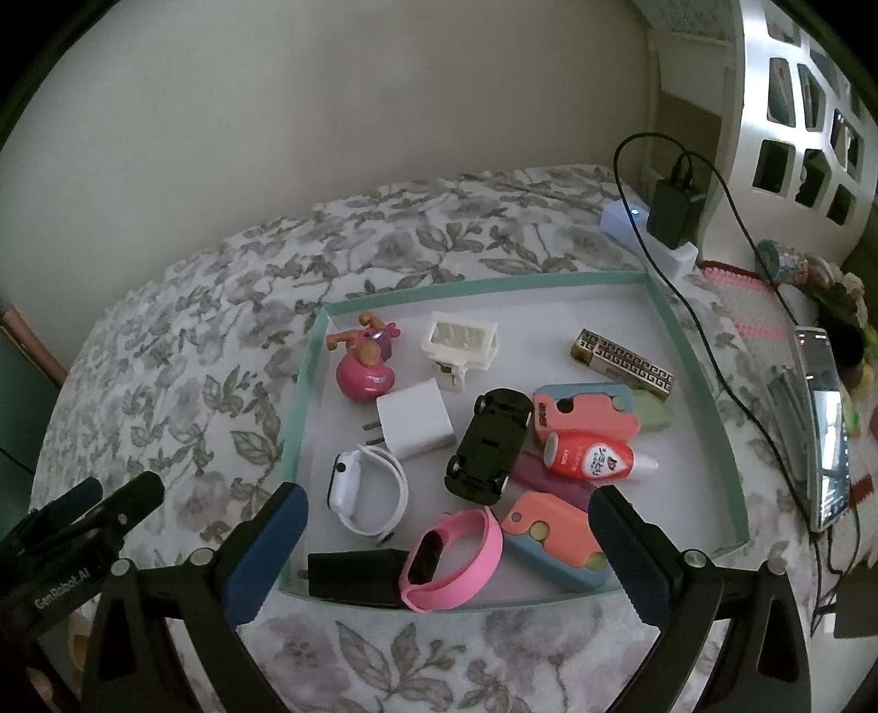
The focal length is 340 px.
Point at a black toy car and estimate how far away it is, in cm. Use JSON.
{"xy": [477, 474], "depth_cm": 18.3}
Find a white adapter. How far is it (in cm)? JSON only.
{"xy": [412, 417], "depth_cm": 21.0}
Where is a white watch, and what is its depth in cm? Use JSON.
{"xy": [343, 491], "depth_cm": 18.8}
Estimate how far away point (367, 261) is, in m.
0.351
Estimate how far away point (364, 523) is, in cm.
20.5
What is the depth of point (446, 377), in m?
0.244
